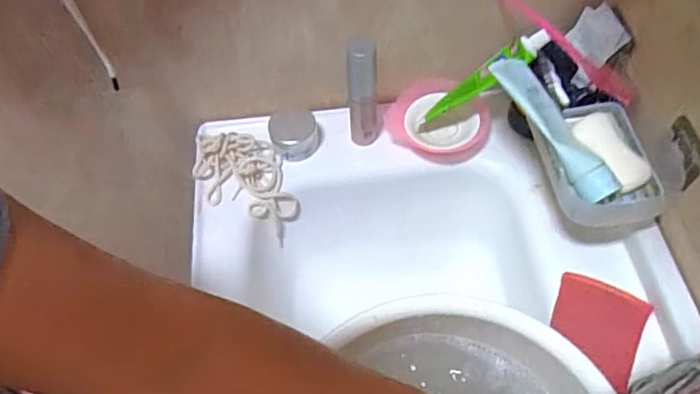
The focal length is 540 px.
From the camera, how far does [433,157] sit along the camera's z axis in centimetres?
66.9

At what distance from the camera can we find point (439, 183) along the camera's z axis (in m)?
0.671

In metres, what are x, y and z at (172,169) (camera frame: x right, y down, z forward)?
(-0.257, -0.040, 0.785)

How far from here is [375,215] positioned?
0.701m

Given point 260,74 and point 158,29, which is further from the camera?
point 260,74

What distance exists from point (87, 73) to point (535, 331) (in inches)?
21.91

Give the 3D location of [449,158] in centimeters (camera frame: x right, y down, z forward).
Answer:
(12.2, -4.8, 66.3)

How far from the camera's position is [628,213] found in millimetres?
514

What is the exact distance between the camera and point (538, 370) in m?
0.549

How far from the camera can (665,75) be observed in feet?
1.724

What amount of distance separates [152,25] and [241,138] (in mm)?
162

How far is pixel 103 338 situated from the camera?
28.0 cm

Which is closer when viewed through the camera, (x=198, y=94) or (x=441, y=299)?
(x=441, y=299)

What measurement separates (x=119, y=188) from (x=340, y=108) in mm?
352

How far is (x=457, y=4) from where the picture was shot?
593mm

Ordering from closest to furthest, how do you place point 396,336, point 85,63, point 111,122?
point 396,336 → point 85,63 → point 111,122

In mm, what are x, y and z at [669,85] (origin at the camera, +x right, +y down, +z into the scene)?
(307, -107, 524)

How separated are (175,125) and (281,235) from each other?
20.6cm

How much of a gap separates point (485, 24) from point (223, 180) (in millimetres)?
357

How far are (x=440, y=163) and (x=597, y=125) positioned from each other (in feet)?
0.592

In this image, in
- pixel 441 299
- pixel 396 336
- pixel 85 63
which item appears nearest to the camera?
pixel 441 299

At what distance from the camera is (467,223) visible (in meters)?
0.683

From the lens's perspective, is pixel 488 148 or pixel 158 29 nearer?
pixel 158 29
